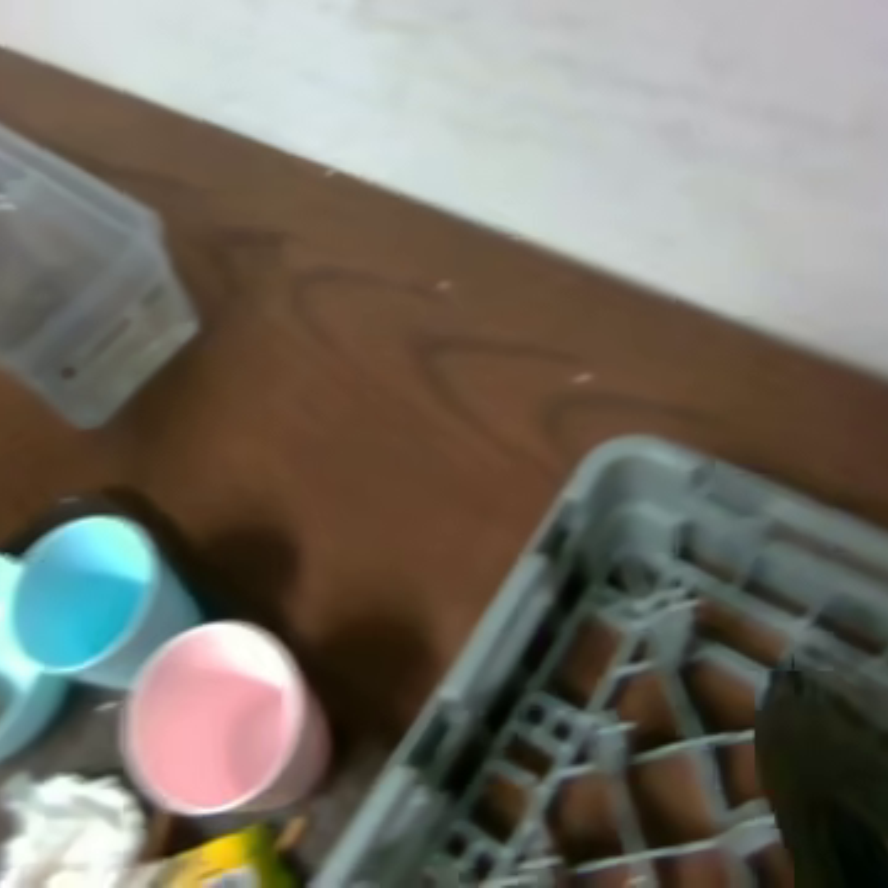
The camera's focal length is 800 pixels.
**Question:** Measured horizontally, which side edge of the photo is a shorter distance from the pink cup seen at (225, 723): left or right? Answer in JSON.
**Answer:** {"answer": "left"}

**Question:** In a 1x2 grid whose cells are indexed by increasing x, which cell contains the pink cup seen at (225, 723), column 1 or column 0? Answer in JSON.
**Answer:** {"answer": "column 0"}

